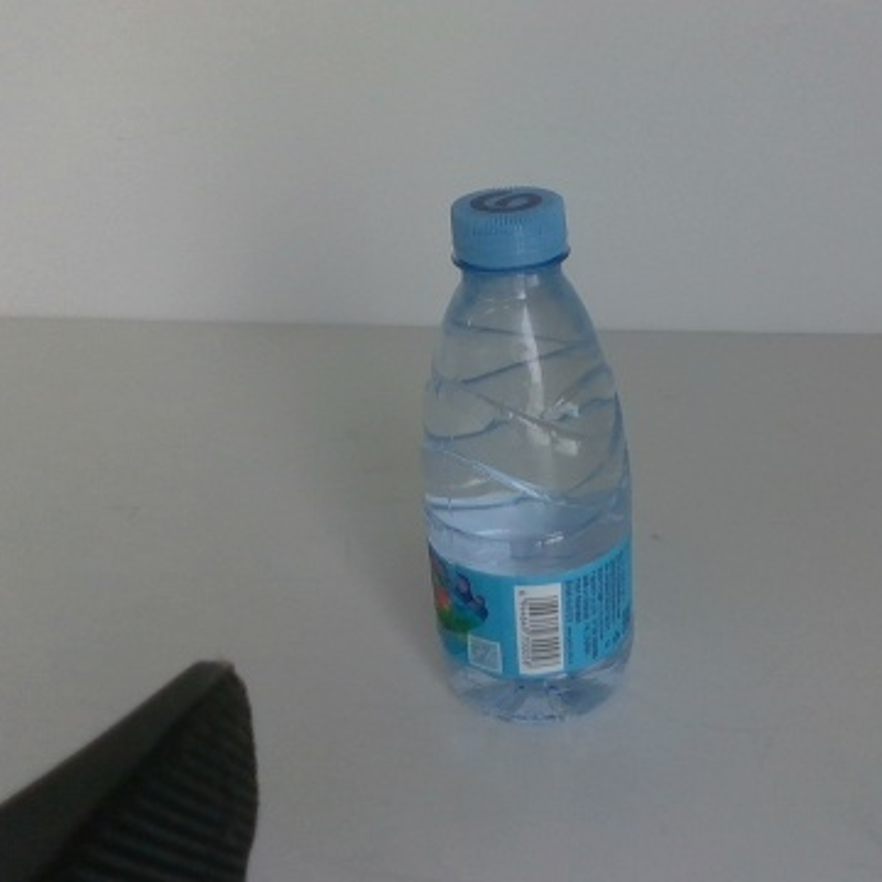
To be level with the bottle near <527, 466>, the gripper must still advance 7.7 inches.
